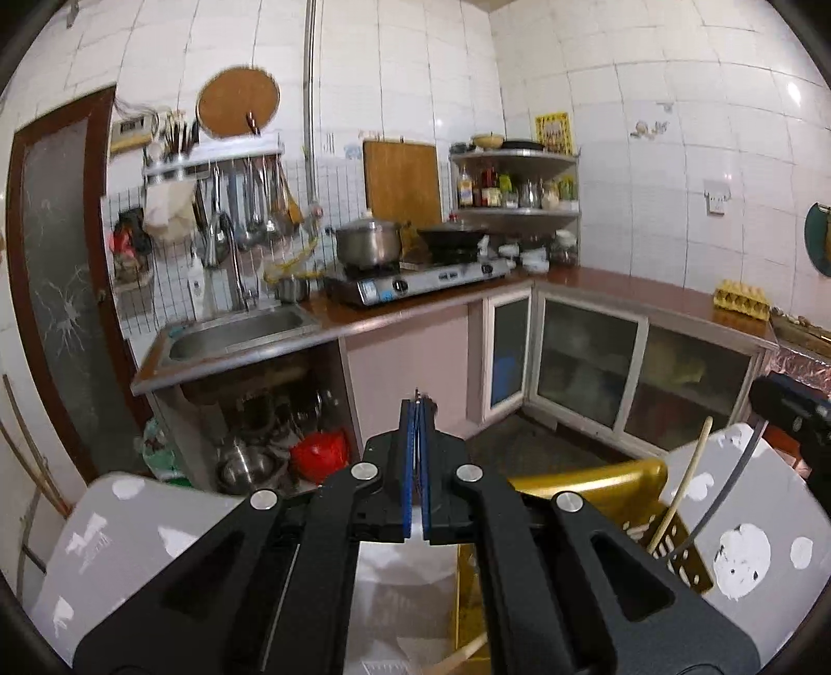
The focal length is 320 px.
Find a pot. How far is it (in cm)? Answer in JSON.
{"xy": [367, 242], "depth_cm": 107.8}
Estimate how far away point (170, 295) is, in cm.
101.7
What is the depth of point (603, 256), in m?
1.55
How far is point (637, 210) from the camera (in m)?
1.30
